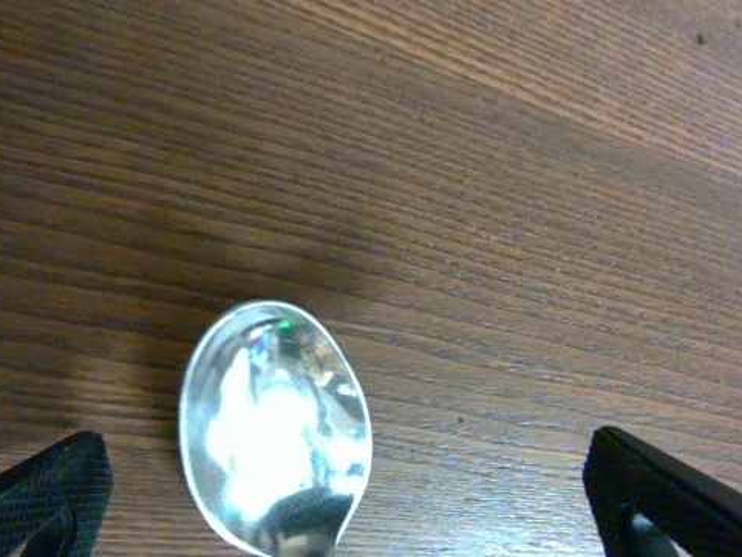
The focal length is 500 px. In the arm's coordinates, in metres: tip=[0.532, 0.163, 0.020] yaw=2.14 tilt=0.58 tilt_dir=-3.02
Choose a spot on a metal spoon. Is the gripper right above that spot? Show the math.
Metal spoon: pixel (275, 418)
Going straight down, the gripper lands at: (326, 436)
Offset right in the image ≈ -0.011 m
Offset up in the image ≈ 0.005 m
Image right, in the arm's axes = (cos(yaw), sin(yaw)) = (cos(2.14), sin(2.14)) = (-0.539, 0.842)
Image up, in the arm's axes = (-sin(yaw), cos(yaw)) = (-0.842, -0.539)
Move = offset right × image right + offset up × image up = -0.011 × (-0.539, 0.842) + 0.005 × (-0.842, -0.539) = (0.002, -0.012) m
Target = tip + move = (0.532, 0.163) + (0.002, -0.012) = (0.534, 0.151) m
Length of the move = √(0.002² + (-0.012)²) = 0.012 m
Lined up (within 0.02 m)? 0.012 < 0.02, so yes
